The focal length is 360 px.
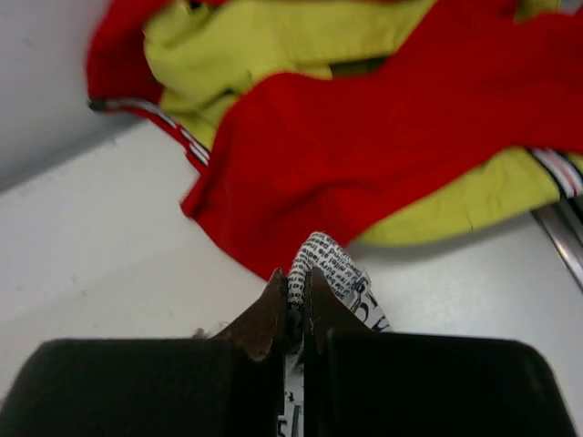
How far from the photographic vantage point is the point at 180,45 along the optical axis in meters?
0.365

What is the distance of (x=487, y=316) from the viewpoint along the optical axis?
35.6cm

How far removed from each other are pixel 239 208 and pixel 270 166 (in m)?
0.067

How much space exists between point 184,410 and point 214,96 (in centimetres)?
38.6

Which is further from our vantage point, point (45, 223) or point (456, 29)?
point (45, 223)

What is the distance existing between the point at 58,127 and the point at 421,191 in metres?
0.515

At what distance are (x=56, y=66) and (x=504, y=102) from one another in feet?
1.648

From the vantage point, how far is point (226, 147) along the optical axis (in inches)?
13.70

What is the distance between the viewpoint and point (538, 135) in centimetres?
28.1

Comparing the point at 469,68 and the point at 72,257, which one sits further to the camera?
the point at 72,257

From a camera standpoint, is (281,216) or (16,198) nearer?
(281,216)

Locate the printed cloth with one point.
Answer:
[332,264]

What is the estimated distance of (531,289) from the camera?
355 mm

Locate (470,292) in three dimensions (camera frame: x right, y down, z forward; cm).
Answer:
(17.8, 7.3, 36.6)

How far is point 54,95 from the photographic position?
1.551ft

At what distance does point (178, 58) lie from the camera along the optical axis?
36.8 cm

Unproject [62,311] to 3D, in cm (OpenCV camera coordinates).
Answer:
(-30.7, 11.9, 46.9)

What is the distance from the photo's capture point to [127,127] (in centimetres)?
53.5
